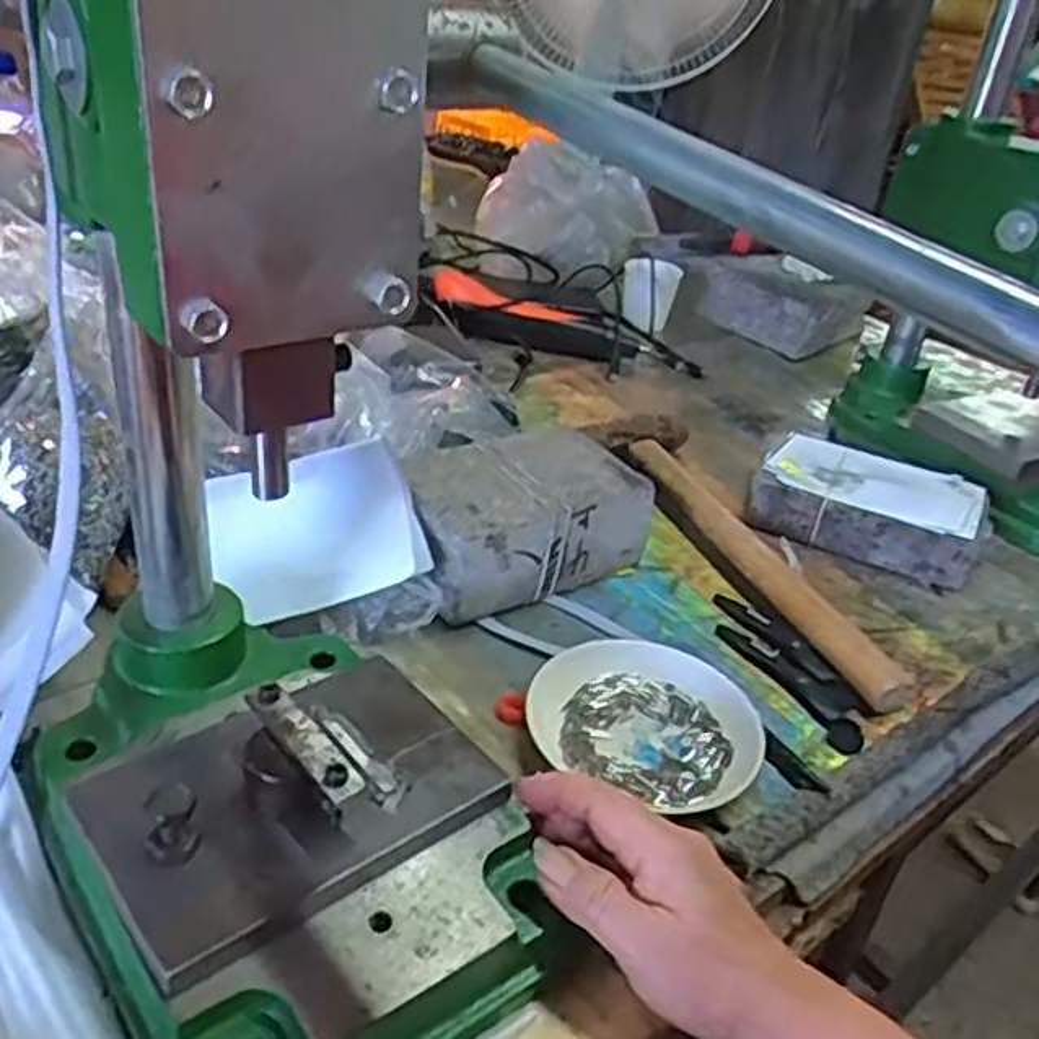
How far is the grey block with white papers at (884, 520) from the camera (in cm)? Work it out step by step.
Endpoints: (756, 469), (985, 548)
Real size ≈ 17.6 cm
Apparent size = sqrt((985 - 756)^2 + (548 - 469)^2) = 242 px
Focal length ≈ 970 px
Depth = focal length * real size / apparent size = 970 * 17.6 / 242 = 70.5 cm
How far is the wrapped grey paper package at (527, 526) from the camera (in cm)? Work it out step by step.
Endpoints: (428, 543), (652, 486)
Real size ≈ 14.8 cm
Apparent size = sqrt((652 - 428)^2 + (543 - 486)^2) = 231 px
Depth = focal length * real size / apparent size = 970 * 14.8 / 231 = 62.1 cm
